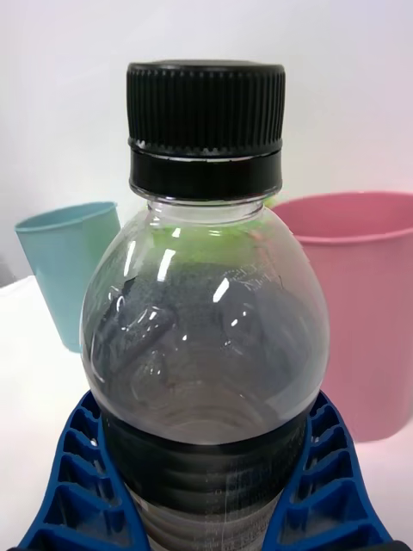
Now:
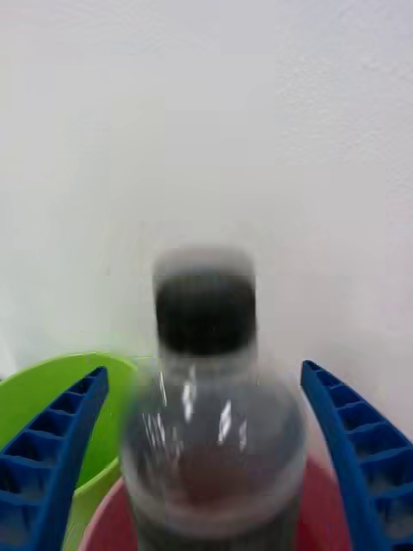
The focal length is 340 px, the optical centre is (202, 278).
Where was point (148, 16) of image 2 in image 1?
out of view
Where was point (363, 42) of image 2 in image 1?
out of view
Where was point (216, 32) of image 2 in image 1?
out of view
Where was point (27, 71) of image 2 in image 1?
out of view
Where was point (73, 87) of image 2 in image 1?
out of view
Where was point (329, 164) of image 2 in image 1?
out of view
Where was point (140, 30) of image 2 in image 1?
out of view
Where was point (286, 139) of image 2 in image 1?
out of view
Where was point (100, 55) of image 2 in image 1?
out of view
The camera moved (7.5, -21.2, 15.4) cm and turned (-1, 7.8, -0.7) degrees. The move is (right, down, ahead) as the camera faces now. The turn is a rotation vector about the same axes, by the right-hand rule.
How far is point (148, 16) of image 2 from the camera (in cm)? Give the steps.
In image 1: out of view, so can't triangulate
Depth ≈ 20.2 cm
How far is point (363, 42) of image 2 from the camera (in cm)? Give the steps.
In image 1: out of view, so can't triangulate
Depth ≈ 15.6 cm
